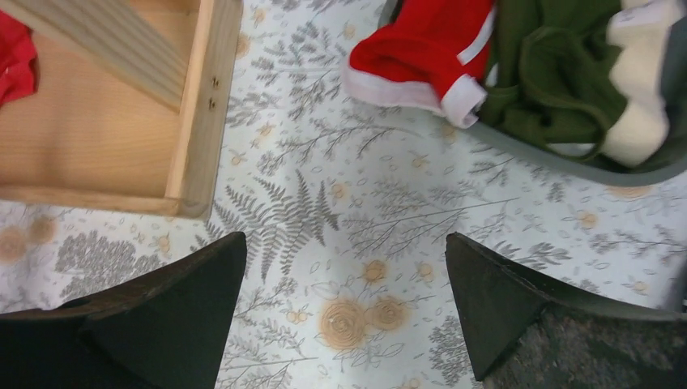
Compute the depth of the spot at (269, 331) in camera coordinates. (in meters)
Approximately 0.323 metres.

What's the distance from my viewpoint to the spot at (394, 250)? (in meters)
Approximately 0.318 metres.

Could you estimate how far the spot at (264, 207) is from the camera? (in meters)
Approximately 0.339 metres.

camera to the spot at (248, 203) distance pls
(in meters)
Approximately 0.342 metres.

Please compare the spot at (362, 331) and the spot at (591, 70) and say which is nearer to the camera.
The spot at (591, 70).

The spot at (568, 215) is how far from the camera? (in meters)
Approximately 0.303 metres.

